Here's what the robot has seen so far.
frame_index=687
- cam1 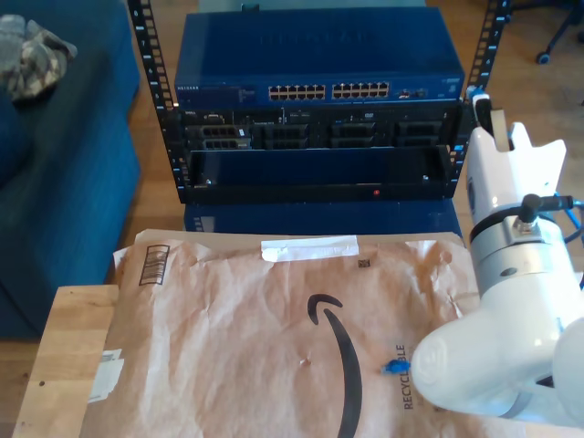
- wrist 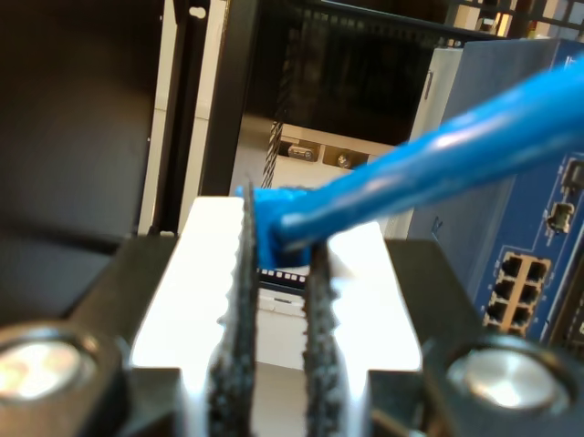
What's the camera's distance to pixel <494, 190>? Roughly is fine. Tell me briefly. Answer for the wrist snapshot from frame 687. Depth: 32 centimeters.
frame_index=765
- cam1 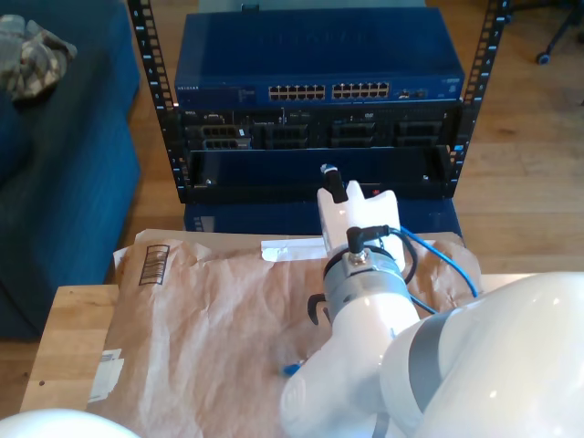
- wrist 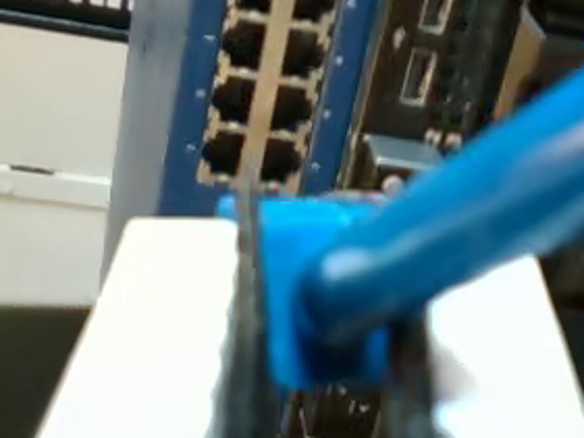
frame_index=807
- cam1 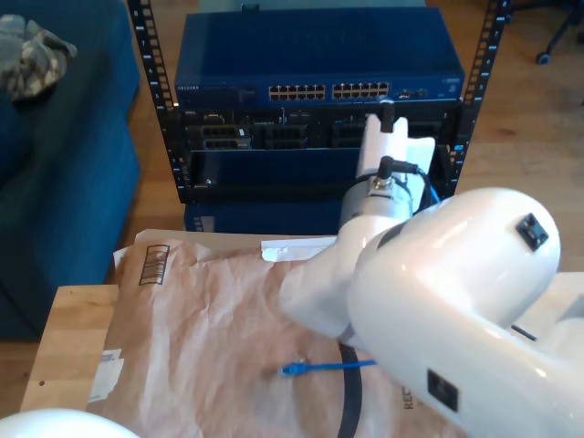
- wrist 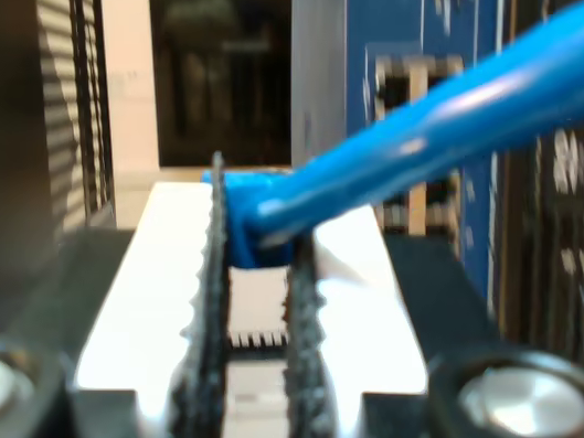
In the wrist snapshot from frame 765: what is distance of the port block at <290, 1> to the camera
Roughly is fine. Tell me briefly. I'd say 30 centimeters.
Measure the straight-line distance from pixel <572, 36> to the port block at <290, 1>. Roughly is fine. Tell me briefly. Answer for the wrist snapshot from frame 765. The distance is about 7 centimeters.
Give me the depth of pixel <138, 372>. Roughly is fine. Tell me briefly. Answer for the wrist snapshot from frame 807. Pixel <138, 372> sits about 7 centimeters away.
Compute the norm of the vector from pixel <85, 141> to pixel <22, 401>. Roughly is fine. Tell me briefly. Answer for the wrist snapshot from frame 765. My estimate is 306 centimeters.
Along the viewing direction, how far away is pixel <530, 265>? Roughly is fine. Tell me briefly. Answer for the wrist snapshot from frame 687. I'd estimate 31 centimeters.
